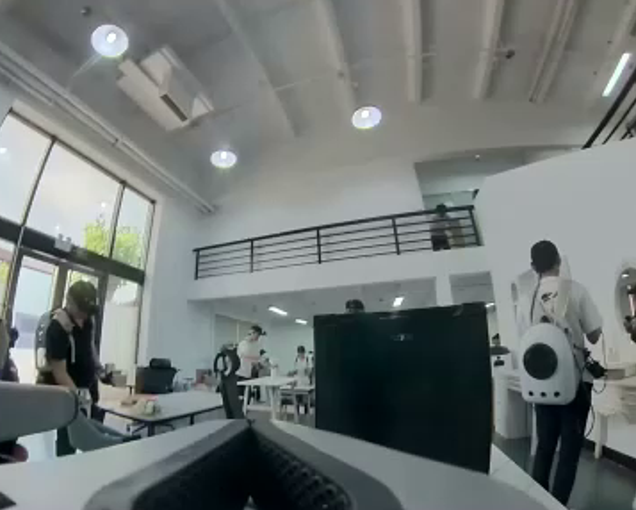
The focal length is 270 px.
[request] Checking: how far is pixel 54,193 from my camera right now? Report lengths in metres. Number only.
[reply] 3.34
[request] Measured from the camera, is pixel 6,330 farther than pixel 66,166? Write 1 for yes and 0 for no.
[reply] 0
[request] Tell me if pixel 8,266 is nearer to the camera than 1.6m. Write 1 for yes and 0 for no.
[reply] 0
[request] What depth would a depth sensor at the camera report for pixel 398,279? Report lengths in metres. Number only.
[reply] 5.39
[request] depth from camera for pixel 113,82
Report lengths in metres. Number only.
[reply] 3.90
